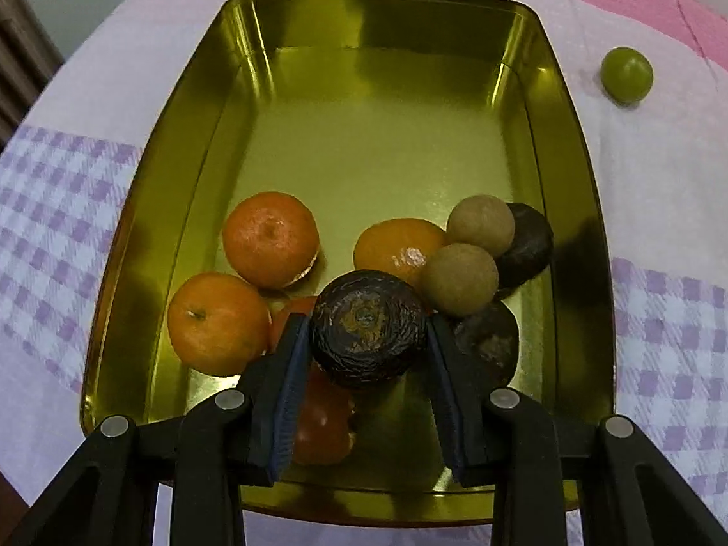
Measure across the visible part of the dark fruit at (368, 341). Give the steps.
Actual size ≈ 3.6 cm
Edges: (368, 270), (368, 385)
Size in the image = 385 - 270 = 115 px
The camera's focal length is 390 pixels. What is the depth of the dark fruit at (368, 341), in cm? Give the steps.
Depth = focal length × actual size / size in the image = 390 × 3.6 / 115 = 12.2 cm
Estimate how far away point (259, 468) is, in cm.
6.1
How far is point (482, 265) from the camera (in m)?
0.114
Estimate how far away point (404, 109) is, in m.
0.207
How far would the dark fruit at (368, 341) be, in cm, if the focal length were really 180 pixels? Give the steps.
Depth = focal length × actual size / size in the image = 180 × 3.6 / 115 = 5.6 cm
